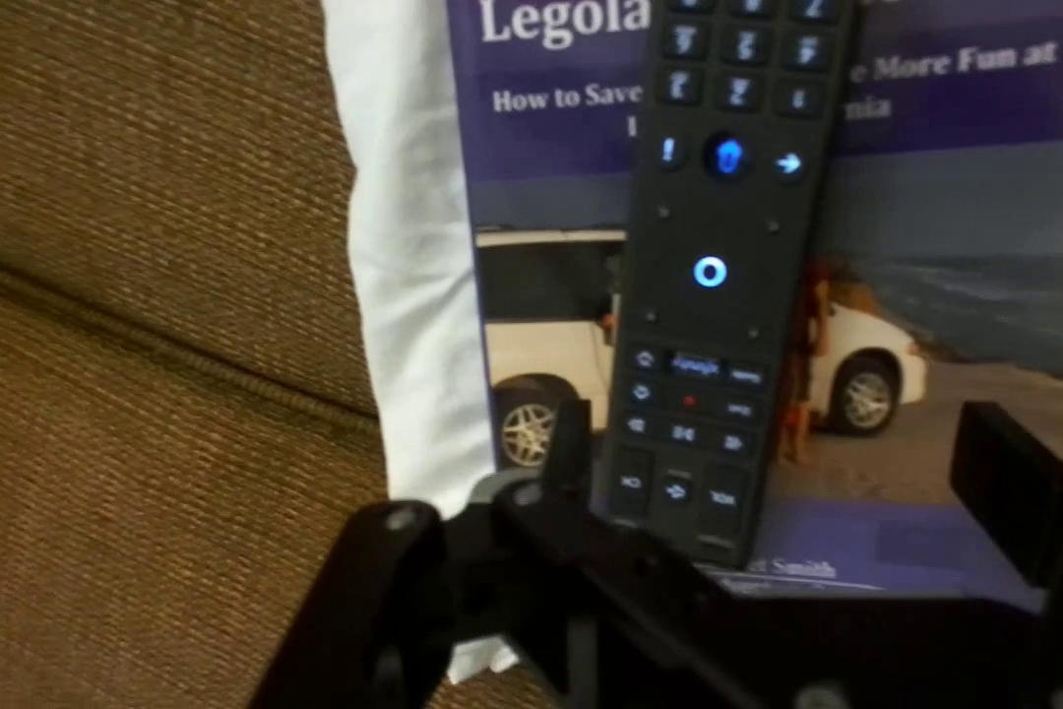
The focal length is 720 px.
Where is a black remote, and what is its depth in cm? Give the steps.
Pixel: (723, 227)
Edge pixels: (626, 251), (804, 286)
Size in the image = √((804 − 626)² + (286 − 251)²) = 181 px
True size ≈ 4.5 cm
Depth = focal length × true size ÷ size in the image = 720 × 4.5 ÷ 181 = 17.9 cm
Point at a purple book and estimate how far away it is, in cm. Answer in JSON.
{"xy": [925, 547], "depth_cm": 19.7}
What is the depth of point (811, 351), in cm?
18.9
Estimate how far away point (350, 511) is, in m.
0.264
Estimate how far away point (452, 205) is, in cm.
19.9
